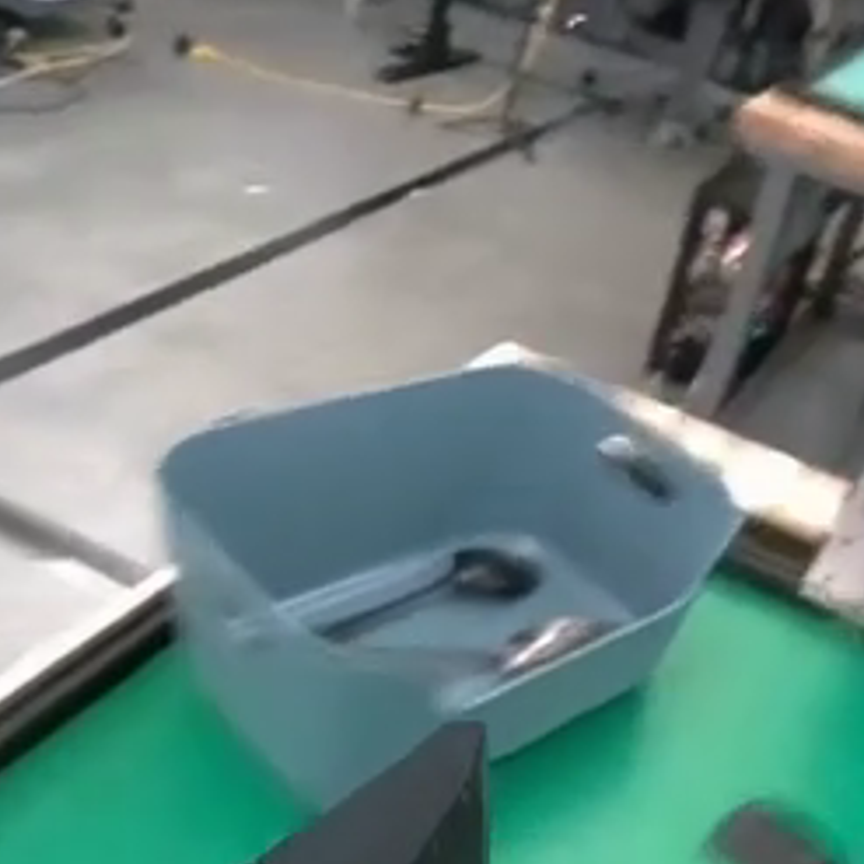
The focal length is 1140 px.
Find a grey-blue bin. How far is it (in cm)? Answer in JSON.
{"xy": [438, 603], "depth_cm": 65.2}
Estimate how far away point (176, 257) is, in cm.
270.9
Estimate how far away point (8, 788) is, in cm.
49.0
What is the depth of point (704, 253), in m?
2.582
